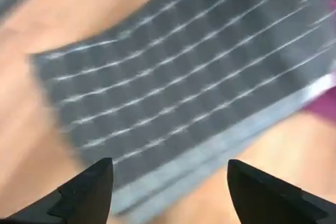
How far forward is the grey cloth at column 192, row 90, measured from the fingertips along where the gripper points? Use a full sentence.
For the fingertips to be even with the grey cloth at column 192, row 90, the arm must advance 22.9 centimetres.
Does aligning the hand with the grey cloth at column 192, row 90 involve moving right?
yes
